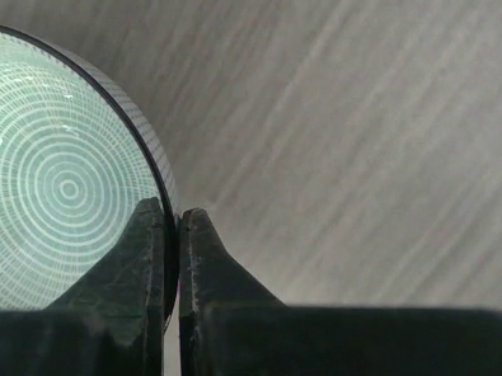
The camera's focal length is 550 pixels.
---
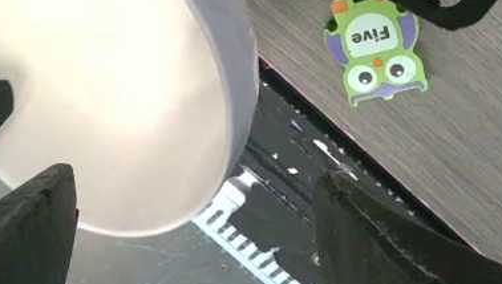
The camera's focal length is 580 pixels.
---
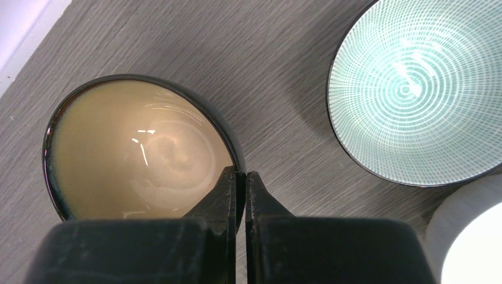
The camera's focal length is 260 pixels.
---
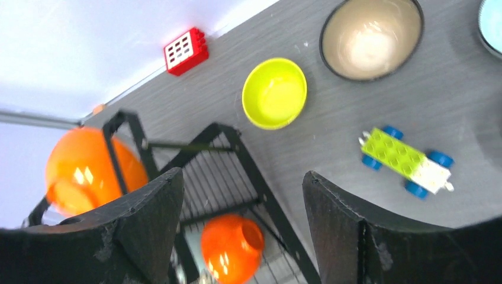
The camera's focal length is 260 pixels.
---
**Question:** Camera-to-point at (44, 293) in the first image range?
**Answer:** approx. 17.2 cm

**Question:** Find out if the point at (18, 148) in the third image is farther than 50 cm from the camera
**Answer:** nope

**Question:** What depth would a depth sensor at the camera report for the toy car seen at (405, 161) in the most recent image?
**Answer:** approx. 29.7 cm

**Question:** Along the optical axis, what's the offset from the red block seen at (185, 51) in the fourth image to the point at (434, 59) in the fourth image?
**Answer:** approx. -19.9 cm

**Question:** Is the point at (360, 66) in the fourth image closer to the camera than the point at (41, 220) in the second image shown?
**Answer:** nope

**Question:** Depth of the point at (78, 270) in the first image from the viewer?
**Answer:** approx. 17.1 cm

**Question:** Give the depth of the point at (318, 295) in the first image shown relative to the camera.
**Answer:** approx. 22.5 cm

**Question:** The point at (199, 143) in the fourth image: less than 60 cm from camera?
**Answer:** yep

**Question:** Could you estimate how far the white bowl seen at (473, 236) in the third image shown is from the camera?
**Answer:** approx. 14.3 cm

